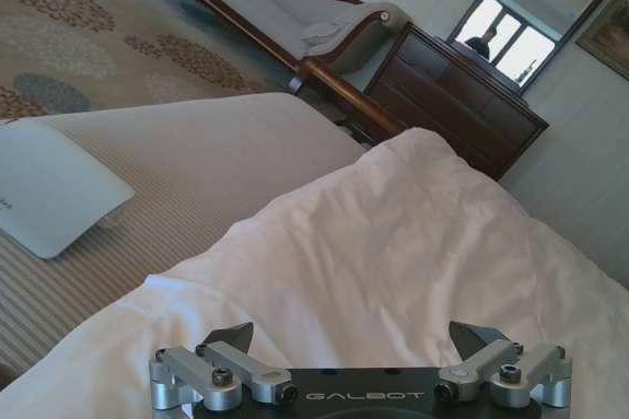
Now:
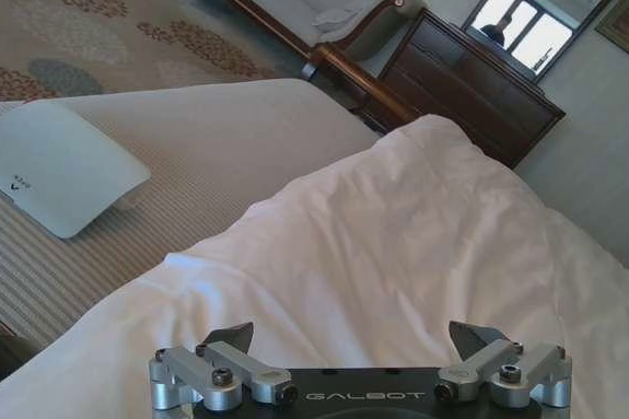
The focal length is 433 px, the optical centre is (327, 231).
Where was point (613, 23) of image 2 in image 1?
[593, 37]
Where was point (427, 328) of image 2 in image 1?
[408, 344]
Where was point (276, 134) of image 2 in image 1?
[262, 148]
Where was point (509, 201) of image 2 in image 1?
[493, 213]
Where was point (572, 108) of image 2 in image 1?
[555, 119]
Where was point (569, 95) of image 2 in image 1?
[552, 106]
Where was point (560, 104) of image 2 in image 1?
[544, 115]
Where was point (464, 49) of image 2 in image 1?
[449, 62]
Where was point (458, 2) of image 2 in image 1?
[443, 16]
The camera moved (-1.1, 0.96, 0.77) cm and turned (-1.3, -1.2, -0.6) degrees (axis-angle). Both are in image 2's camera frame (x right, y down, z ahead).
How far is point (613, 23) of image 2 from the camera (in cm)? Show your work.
Same point in image 1: (593, 37)
Lens distortion: small
Without the rotation = (593, 37) rotated by (1.3, 1.2, 0.6) degrees = (611, 25)
Parallax in x = 611 - 613 = -2 px, too small to triangulate
Estimated depth ≈ 274.7 cm
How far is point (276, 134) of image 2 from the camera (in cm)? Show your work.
Same point in image 1: (262, 148)
Lens distortion: small
Without the rotation = (262, 148) rotated by (1.3, 1.2, 0.6) degrees = (272, 137)
Parallax in x = 272 - 276 = -4 px, too small to triangulate
Estimated depth ≈ 111.2 cm
